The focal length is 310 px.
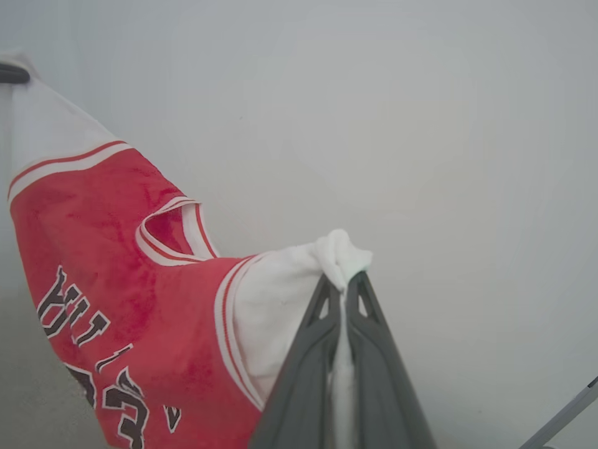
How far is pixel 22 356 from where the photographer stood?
0.51 metres

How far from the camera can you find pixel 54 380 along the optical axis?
0.48 m

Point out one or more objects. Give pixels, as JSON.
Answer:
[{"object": "garment", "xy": [126, 281]}]

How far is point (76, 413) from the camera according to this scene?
44.6 centimetres

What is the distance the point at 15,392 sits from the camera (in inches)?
18.32

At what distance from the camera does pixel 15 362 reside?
504mm

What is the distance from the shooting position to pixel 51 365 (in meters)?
0.50

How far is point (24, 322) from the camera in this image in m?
0.57
